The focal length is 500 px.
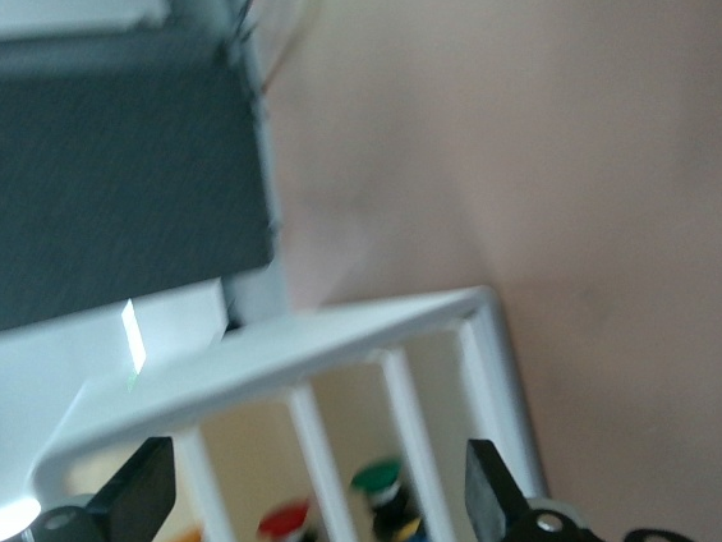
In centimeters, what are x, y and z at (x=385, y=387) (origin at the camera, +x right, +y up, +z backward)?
(1.6, -7.9, -33.4)

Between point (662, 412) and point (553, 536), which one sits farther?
point (662, 412)

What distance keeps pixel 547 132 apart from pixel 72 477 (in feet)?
1.01

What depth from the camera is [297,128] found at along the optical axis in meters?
0.58

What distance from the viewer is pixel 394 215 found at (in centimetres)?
44.7

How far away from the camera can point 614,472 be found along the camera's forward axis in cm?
30.1

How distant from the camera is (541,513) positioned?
0.11 meters

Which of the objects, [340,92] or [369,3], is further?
[340,92]

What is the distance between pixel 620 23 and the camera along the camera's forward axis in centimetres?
23.7

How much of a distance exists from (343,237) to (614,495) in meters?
0.35

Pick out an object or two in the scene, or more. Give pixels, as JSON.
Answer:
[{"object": "drawer fronts", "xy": [362, 390]}]

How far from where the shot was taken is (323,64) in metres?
0.49

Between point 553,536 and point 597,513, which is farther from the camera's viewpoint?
point 597,513

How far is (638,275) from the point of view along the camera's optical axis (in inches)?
10.18

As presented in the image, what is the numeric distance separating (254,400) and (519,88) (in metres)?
0.24

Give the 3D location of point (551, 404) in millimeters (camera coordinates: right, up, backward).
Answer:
(128, -90, -333)

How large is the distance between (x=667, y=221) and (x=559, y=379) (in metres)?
0.13

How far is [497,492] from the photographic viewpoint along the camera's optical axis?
0.386ft
